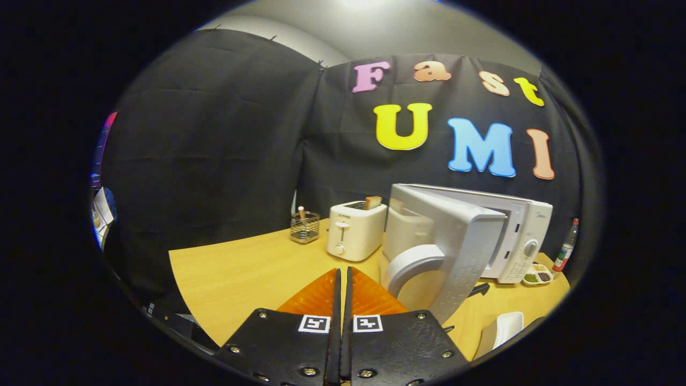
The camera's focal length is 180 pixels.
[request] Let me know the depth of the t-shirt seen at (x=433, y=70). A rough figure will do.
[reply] I don't see the t-shirt anywhere in the frame.
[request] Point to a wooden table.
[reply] (x=241, y=273)
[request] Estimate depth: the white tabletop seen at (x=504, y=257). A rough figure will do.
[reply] I'd need a view that shows the white tabletop, and this one doesn't.
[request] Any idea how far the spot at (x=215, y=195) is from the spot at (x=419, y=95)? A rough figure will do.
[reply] That's roughly 1.20m.
